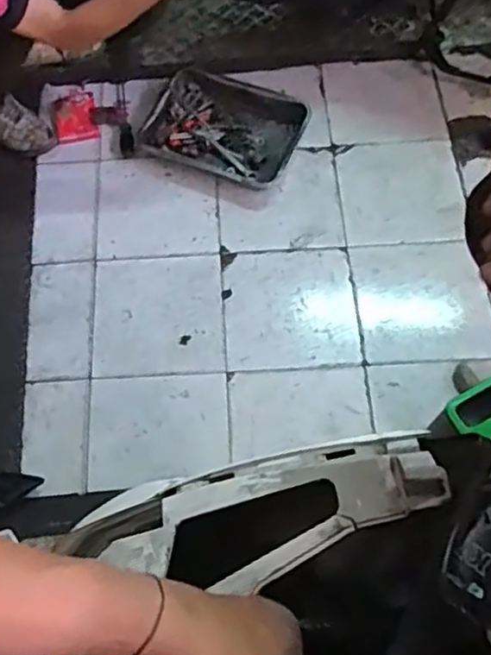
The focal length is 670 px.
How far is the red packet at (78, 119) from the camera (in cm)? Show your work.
Edge pixels: (72, 90), (79, 141)
Actual size ~ 13.9 cm
Apparent size = sqrt((79 - 72)**2 + (141 - 90)**2) = 51 px
Depth = focal length * actual size / apparent size = 670 * 13.9 / 51 = 182.6 cm
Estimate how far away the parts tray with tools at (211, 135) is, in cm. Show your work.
Edge pixels: (153, 106), (293, 151)
Actual size ~ 37.8 cm
Apparent size = sqrt((293 - 153)**2 + (151 - 106)**2) = 147 px
Depth = focal length * actual size / apparent size = 670 * 37.8 / 147 = 172.3 cm
